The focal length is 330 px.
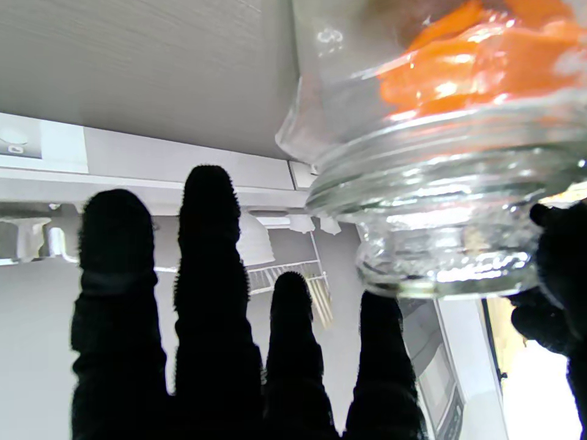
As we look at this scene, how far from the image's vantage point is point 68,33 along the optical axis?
21.4 centimetres

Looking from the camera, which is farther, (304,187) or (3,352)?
(304,187)

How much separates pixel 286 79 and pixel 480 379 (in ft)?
3.745

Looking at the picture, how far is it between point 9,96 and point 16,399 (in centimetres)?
26.1

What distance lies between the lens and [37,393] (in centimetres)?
26.3

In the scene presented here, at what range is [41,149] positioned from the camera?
32.6cm

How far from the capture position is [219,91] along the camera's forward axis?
32.3cm

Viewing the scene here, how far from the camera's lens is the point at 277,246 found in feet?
1.705

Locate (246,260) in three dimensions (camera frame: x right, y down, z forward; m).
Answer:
(-0.065, 0.055, 0.458)

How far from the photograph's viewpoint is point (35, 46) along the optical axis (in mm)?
222

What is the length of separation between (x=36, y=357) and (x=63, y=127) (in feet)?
0.774

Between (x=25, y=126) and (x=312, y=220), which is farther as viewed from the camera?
(x=312, y=220)

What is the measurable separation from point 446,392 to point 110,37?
103.0 centimetres

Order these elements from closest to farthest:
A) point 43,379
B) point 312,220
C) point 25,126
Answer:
point 43,379 < point 25,126 < point 312,220

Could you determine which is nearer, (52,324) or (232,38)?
(232,38)

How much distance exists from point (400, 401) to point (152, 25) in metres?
0.256

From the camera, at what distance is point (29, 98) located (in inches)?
11.35

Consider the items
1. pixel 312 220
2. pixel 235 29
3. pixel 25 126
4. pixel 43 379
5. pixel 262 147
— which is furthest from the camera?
pixel 312 220

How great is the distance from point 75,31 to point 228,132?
23.1 cm

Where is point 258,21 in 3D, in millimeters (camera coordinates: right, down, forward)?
(-25, -139, 231)

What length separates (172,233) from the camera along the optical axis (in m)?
0.399

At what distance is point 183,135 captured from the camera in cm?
42.7

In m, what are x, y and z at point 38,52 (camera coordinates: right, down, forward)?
(-0.187, -0.123, 0.229)
